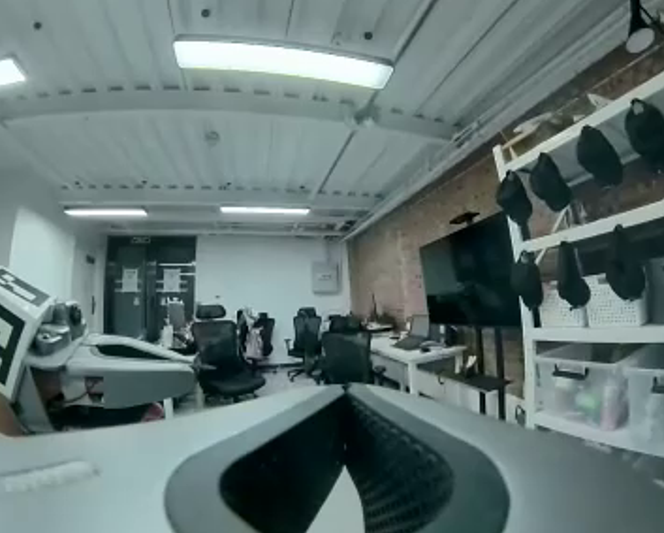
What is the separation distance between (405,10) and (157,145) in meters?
2.711

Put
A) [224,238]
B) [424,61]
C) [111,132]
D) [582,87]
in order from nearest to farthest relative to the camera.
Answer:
[582,87]
[424,61]
[111,132]
[224,238]

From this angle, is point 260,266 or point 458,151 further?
point 260,266

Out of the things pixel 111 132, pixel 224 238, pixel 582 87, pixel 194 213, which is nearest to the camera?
pixel 582 87

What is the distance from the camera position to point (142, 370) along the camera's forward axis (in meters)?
0.185

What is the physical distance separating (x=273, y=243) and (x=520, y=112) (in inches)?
176.71

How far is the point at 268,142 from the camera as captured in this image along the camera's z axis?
9.190 ft

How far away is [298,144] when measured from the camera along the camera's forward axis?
2856 mm

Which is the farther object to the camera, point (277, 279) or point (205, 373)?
point (277, 279)

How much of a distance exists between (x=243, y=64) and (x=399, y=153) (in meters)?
2.251

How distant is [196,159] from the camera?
3.003 m

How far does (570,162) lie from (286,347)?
484.8cm

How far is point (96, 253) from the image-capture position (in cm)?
454.7

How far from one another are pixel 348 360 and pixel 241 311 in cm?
163.9

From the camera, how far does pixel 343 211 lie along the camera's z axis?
4865 mm

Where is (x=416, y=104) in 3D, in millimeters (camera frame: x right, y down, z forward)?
(741, -1423, 2198)

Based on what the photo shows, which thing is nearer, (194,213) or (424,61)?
(424,61)

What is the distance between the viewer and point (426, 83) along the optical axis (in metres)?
1.938

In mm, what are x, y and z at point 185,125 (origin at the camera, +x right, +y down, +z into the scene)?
(-1420, -1326, 2363)

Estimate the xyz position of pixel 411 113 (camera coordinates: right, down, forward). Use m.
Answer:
(0.724, -1.405, 2.337)

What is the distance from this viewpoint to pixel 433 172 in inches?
108.92

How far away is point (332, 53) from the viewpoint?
4.081 ft

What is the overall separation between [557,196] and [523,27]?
1.363 meters
